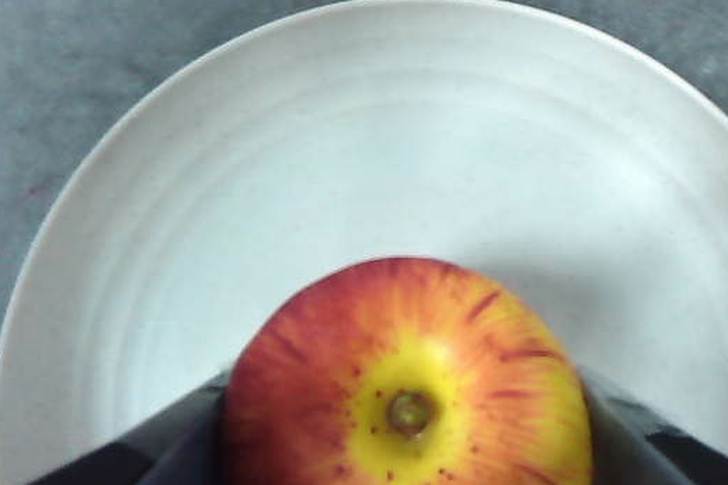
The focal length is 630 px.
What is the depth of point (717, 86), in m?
0.17
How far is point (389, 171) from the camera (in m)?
0.18
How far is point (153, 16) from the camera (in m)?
0.20
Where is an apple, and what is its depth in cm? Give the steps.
Pixel: (404, 411)
Edge pixels: (220, 428), (588, 428)
Span in pixels = 588 - 220 = 368 px
Physical span: about 6.2 cm
Distance = focal length * physical span / span in pixels = 630 * 6.2 / 368 = 10.6 cm
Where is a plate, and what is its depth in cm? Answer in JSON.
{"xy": [491, 138], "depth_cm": 17.6}
